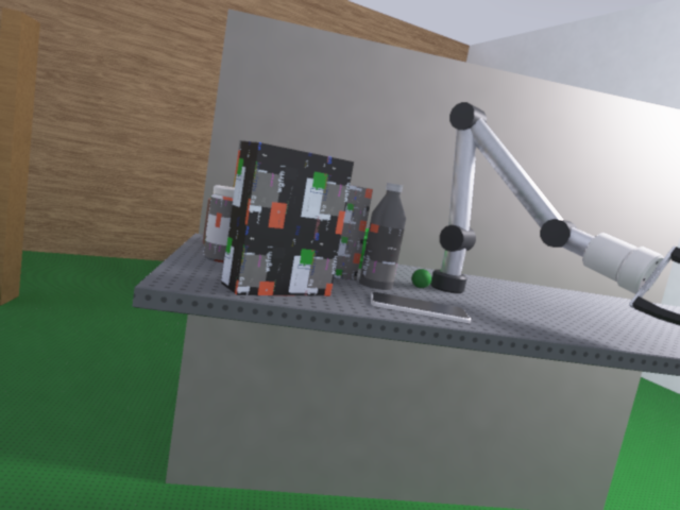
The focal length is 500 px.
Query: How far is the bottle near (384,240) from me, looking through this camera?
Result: 35.2 inches or so.
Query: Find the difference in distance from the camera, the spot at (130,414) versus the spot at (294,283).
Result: Roughly 40.1 inches farther from the camera.
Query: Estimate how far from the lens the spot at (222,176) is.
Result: 51.6 inches, roughly.
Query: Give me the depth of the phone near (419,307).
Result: About 30.9 inches.
